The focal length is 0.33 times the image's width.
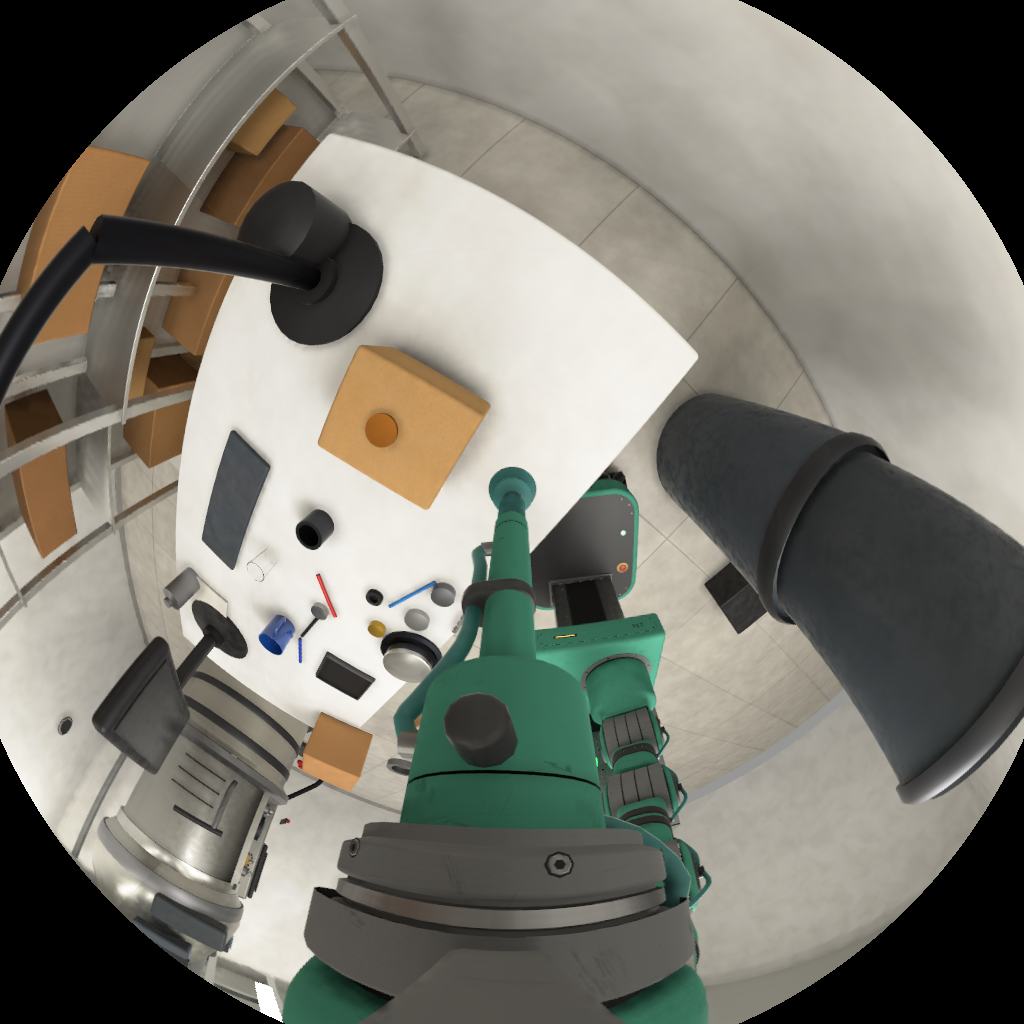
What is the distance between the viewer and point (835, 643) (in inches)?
16.99

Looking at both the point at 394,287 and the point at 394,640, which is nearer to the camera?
the point at 394,287

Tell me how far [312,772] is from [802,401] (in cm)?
293.9

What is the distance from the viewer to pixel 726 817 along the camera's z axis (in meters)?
3.156

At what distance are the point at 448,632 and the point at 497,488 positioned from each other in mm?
702

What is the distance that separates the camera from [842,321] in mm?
676

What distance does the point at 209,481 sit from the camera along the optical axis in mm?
651

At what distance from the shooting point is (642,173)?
0.792 m

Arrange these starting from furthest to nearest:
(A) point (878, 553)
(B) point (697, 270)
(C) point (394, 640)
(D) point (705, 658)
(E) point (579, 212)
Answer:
1. (D) point (705, 658)
2. (B) point (697, 270)
3. (E) point (579, 212)
4. (C) point (394, 640)
5. (A) point (878, 553)

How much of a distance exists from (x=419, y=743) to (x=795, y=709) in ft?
16.126

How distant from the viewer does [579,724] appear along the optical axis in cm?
6.3

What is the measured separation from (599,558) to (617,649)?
0.674 meters

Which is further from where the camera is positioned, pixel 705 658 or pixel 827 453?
pixel 705 658

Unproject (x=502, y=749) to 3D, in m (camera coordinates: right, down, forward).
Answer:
(-0.002, 0.040, 0.047)

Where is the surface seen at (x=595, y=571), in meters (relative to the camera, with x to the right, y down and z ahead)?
(0.345, 0.246, 1.351)

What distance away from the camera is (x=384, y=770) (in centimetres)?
297.9

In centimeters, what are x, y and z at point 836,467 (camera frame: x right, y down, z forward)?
(76.4, -10.5, 52.8)

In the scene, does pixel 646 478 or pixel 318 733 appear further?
pixel 646 478

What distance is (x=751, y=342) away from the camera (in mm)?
1147

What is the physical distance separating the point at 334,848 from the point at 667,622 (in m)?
5.737

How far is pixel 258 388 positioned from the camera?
55.9cm

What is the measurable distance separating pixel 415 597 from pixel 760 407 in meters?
1.243

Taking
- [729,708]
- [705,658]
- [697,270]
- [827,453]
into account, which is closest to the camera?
[827,453]
